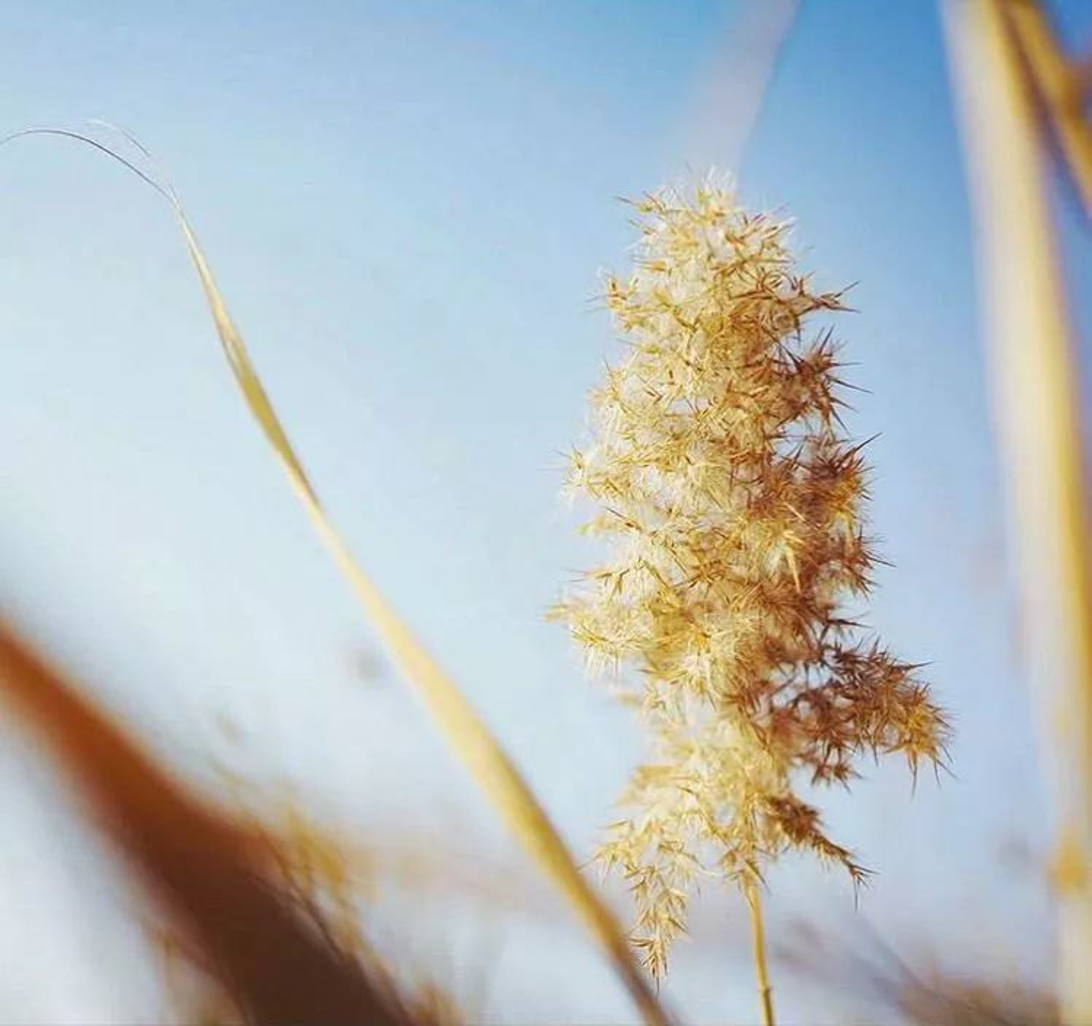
sensor-to-brown spiky florets distance ... 0.444 m
